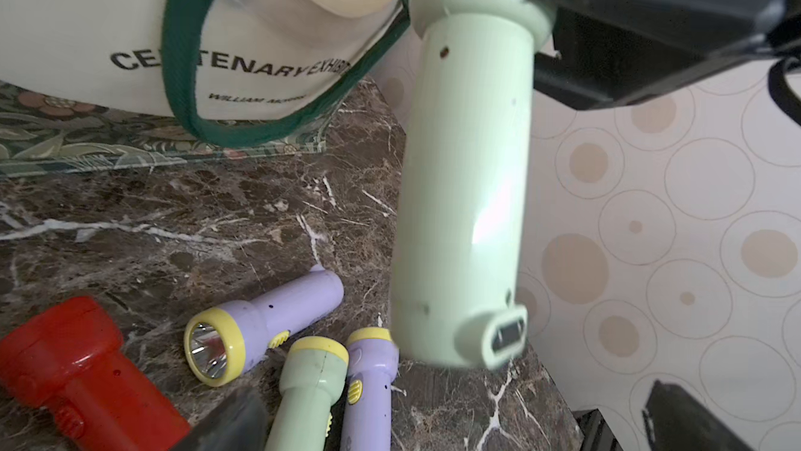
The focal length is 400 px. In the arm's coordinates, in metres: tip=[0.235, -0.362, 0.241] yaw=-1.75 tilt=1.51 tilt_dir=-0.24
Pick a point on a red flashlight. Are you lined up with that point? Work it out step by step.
Red flashlight: pixel (59, 364)
Where the gripper would land if it went straight down: (454, 408)
Offset right in the image ≈ -0.080 m
Offset up in the image ≈ 0.067 m
Image right, in the arm's axes = (cos(yaw), sin(yaw)) = (cos(-1.75), sin(-1.75)) = (-0.178, -0.984)
Image up, in the arm's axes = (-sin(yaw), cos(yaw)) = (0.984, -0.178)
Move = offset right × image right + offset up × image up = -0.080 × (-0.178, -0.984) + 0.067 × (0.984, -0.178) = (0.080, 0.067) m
Target = tip + move = (0.235, -0.362) + (0.080, 0.067) = (0.315, -0.295) m
Length of the move = √(0.080² + 0.067²) = 0.104 m
Lined up (within 0.02 m)? 0.104 ≥ 0.02, so no
